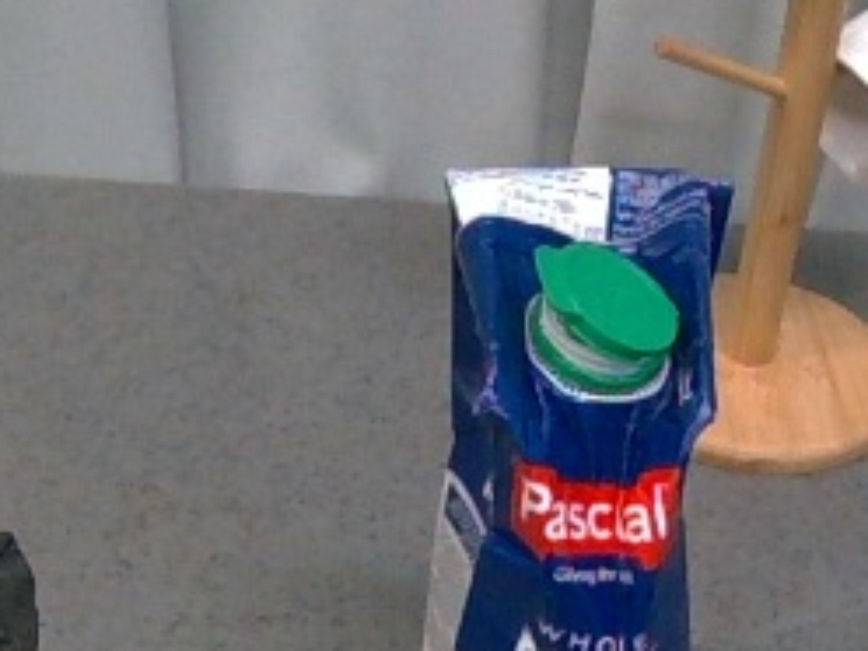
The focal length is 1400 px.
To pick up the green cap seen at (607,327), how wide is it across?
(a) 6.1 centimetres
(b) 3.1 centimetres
b
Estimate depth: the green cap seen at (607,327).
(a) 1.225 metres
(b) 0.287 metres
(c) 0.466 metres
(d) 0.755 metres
b
